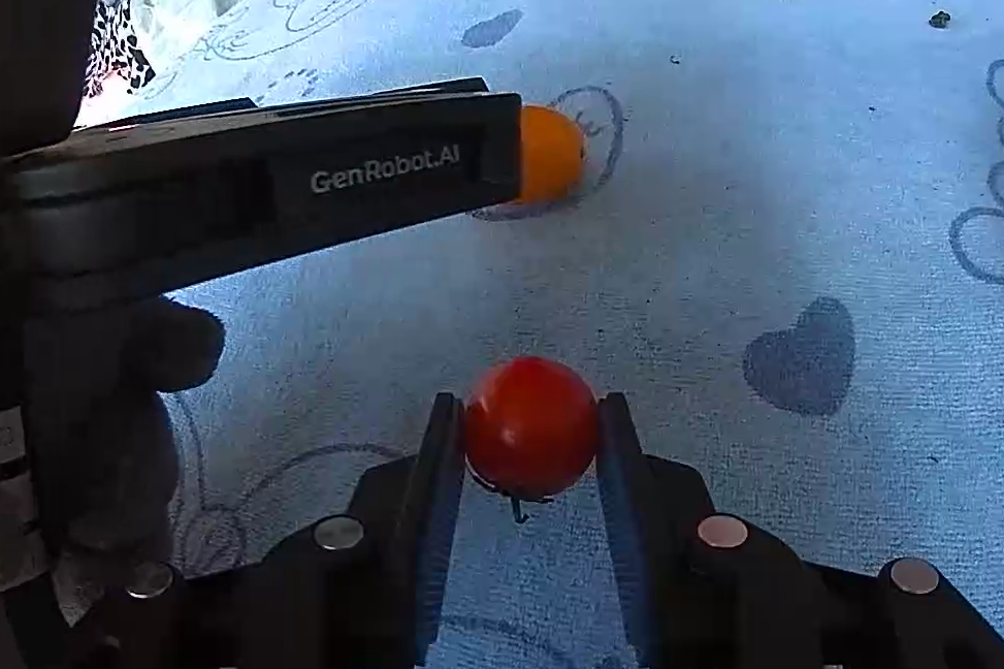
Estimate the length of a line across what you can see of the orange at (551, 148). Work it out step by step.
Real span: about 3.2 cm
Endpoints: (548, 202), (554, 108)
Apparent span = sqrt((554 - 548)^2 + (202 - 108)^2) = 94 px
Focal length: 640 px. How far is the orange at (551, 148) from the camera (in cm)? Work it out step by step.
Depth = focal length * real span / apparent span = 640 * 3.2 / 94 = 21.8 cm
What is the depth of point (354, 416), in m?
0.185
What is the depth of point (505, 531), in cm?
14.8
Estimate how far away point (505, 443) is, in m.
0.113
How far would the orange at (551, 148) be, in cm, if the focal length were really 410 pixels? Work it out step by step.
Depth = focal length * real span / apparent span = 410 * 3.2 / 94 = 14.0 cm
